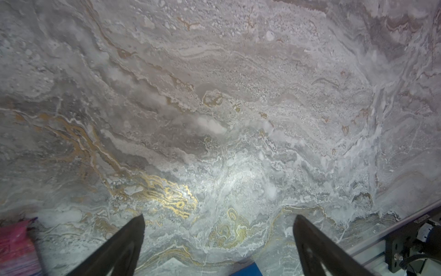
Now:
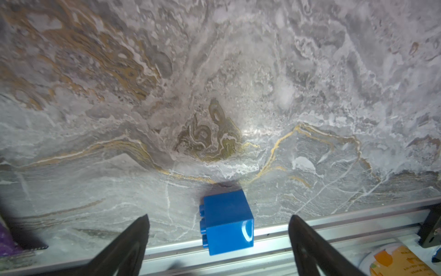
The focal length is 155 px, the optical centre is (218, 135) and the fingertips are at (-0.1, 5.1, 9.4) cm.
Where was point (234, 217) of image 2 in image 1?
out of view
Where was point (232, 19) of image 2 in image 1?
[236, 162]
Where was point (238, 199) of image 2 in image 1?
[253, 270]
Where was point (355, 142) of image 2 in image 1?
[320, 208]
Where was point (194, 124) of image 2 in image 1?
[219, 224]
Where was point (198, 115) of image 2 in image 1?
[221, 218]
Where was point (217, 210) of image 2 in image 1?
out of view
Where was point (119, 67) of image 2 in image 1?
[173, 202]
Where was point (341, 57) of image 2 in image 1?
[297, 165]
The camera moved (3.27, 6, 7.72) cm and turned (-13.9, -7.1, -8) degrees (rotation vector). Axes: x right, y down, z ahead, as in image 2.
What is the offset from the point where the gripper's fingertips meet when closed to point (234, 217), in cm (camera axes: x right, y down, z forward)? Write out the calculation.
Match in image 1: out of view, so can't triangulate
Estimated depth ≈ 12.6 cm
Right of the camera ≈ 1.3 cm
Down from the camera ≈ 6.2 cm
From the fingertips = (right, down, depth) − fingertips = (1.3, 6.2, 12.6) − (-0.1, 5.1, 9.4) = (1.4, 1.1, 3.2) cm
Between the fingers? no
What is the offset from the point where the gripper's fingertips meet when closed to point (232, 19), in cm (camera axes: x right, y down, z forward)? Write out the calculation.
Match in image 1: (236, 162)
Lens distortion: small, but non-square pixels can throw off triangulation
Estimated depth ≈ 10.0 cm
Right of the camera ≈ 0.9 cm
Down from the camera ≈ -7.0 cm
From the fingertips = (right, down, depth) − fingertips = (0.9, -7.0, 10.0) − (-0.1, 5.1, 9.4) = (1.0, -12.1, 0.6) cm
Between the fingers? no
